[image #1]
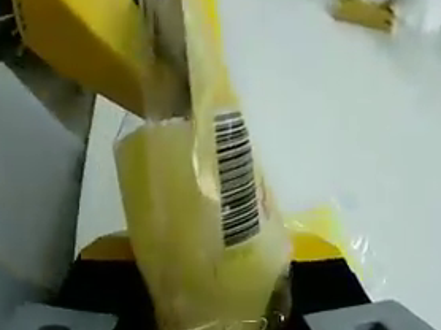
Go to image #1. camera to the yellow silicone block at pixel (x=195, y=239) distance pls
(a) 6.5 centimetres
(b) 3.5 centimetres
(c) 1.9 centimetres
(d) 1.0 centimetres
(a) 6.5 centimetres

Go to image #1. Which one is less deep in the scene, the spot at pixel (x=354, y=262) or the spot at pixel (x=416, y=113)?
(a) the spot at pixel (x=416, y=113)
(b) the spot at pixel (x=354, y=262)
(b) the spot at pixel (x=354, y=262)

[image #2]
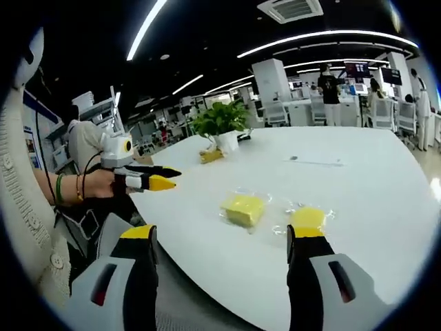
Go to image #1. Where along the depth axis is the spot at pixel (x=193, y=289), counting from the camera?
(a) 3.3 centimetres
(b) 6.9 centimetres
(b) 6.9 centimetres

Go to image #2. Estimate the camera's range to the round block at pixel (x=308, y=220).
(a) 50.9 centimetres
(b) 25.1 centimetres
(b) 25.1 centimetres

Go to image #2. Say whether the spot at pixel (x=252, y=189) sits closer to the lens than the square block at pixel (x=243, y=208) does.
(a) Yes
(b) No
(b) No

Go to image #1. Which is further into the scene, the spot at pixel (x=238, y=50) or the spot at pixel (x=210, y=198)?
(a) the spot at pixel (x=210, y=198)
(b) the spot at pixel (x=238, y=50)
(b) the spot at pixel (x=238, y=50)

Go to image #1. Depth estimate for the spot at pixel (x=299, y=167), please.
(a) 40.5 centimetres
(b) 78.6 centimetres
(a) 40.5 centimetres

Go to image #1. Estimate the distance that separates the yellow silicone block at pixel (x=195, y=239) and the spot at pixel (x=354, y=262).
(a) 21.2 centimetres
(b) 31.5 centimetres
(b) 31.5 centimetres

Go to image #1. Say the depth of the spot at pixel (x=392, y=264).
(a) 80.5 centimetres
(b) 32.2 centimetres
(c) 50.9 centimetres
(b) 32.2 centimetres

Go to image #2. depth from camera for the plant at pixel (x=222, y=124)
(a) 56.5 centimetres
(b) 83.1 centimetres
(b) 83.1 centimetres

